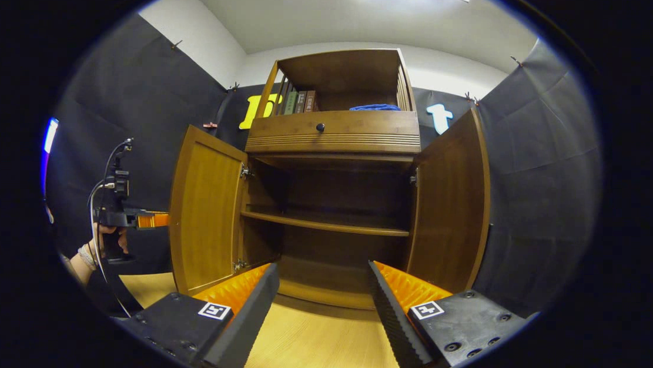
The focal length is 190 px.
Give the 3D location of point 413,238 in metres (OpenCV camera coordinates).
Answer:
(0.215, 0.152, 0.412)

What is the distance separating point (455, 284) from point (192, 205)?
54.9 centimetres

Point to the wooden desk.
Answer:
[309,345]

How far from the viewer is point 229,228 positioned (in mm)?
515

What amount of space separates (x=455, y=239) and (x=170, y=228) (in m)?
0.538

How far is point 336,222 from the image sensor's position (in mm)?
600

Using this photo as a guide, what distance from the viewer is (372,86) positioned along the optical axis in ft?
2.790

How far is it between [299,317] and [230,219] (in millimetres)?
418

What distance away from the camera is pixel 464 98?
3.202ft

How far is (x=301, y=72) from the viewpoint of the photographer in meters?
0.801

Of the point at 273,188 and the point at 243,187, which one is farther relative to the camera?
the point at 273,188

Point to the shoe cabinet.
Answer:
(332, 198)

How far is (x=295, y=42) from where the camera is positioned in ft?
5.509

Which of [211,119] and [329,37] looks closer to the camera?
[211,119]

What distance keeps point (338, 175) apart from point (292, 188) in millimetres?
230

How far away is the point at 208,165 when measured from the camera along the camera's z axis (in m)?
0.419

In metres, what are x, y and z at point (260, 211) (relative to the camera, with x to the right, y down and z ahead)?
(-0.254, 0.119, 0.682)

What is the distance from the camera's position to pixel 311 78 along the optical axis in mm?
837

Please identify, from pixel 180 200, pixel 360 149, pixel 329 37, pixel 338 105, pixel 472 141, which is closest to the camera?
pixel 472 141
